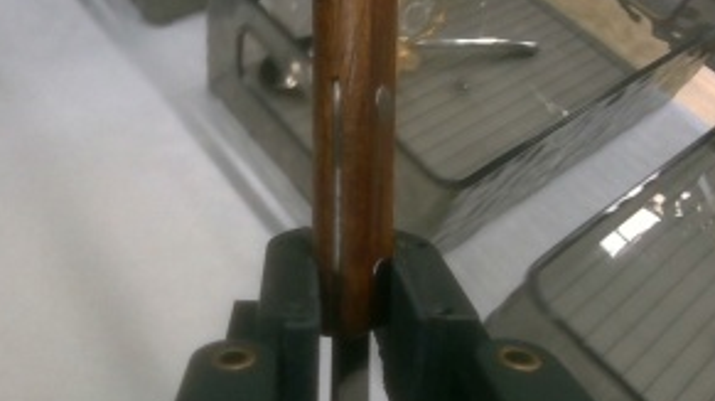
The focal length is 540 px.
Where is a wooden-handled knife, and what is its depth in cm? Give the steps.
Pixel: (352, 126)
Edge pixels: (315, 235), (391, 236)
Size in pixels = sqrt((391 - 315)**2 + (236 - 235)**2) = 76 px
Actual size ~ 1.3 cm
Depth = focal length * actual size / size in pixels = 540 * 1.3 / 76 = 9.2 cm
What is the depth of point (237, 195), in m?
0.251
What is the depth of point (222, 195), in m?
0.250
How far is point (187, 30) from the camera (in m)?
0.308
